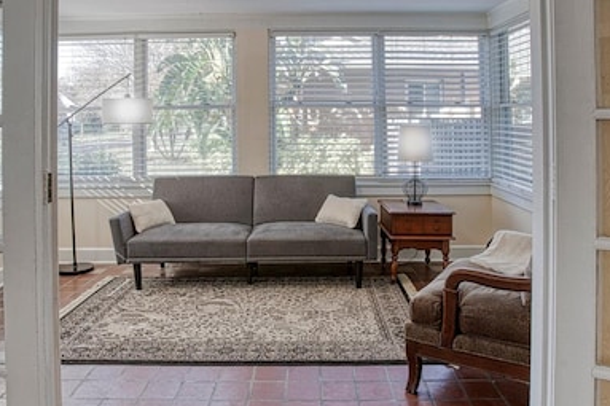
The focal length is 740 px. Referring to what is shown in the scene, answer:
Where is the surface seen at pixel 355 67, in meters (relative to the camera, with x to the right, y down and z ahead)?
(0.47, -1.26, 7.01)

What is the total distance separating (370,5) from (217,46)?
146cm

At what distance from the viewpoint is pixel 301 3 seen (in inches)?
252

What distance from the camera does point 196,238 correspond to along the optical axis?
584 cm

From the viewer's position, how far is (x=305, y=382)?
11.7 ft

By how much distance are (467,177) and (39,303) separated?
5.61 m

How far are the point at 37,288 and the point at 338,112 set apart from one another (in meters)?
5.26

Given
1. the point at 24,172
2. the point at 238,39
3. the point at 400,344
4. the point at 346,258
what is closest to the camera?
the point at 24,172

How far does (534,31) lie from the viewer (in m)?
2.15

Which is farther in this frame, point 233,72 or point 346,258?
point 233,72

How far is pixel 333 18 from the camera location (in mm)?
6908

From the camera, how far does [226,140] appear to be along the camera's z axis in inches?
275

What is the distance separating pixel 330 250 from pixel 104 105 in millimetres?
2376

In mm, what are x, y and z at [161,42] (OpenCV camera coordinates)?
(-1336, -1491, 6917)

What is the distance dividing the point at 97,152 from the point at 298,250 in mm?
2422

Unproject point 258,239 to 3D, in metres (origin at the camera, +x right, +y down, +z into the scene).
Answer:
(-0.37, 0.29, 5.82)

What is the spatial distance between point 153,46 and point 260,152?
1390mm

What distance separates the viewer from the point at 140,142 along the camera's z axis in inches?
275

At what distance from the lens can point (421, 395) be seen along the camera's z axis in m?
3.39

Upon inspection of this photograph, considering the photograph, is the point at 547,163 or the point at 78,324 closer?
the point at 547,163

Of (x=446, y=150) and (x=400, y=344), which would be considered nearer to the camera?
(x=400, y=344)

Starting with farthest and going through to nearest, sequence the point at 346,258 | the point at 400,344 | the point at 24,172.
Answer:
the point at 346,258 → the point at 400,344 → the point at 24,172

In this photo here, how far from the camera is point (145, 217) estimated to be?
6.15 meters
